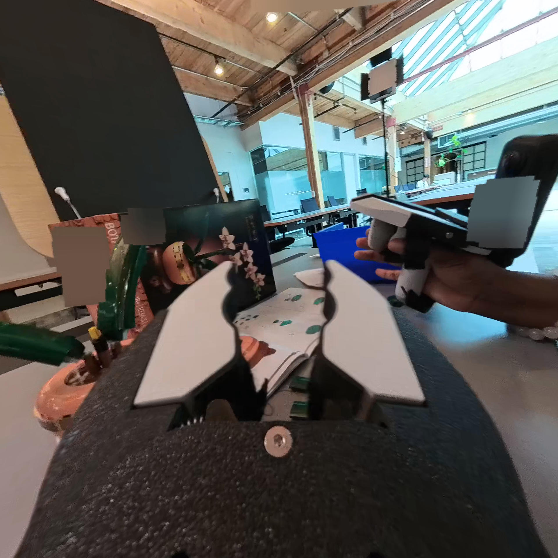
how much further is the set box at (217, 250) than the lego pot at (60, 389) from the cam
0.232 meters

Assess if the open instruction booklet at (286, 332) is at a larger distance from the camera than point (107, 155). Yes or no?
No

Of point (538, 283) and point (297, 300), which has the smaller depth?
Point (538, 283)

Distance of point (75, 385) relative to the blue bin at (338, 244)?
0.397 meters

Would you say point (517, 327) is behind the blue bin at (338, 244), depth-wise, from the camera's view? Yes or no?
No

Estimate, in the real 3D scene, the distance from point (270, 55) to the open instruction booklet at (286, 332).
5.024 meters

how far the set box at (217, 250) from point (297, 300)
0.166 meters

